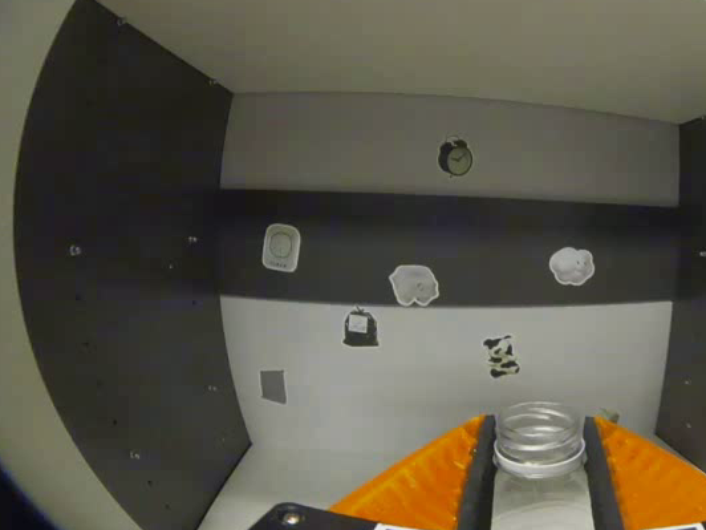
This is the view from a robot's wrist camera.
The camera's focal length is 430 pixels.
Seen from the camera, point x=552, y=215 lies at a depth of 14.2 in.
Between point x=417, y=274 and point x=554, y=87, the greater distance from the camera belongs to point x=417, y=274.
Measured from the camera, point x=547, y=12 is 7.0 in away.
Between point x=627, y=60 and point x=677, y=206, the object deeper in the scene is point x=677, y=206.
The depth at point x=368, y=369 is 16.5 in.
Point x=368, y=369 and point x=554, y=87 sit about 13.6 in from each other.
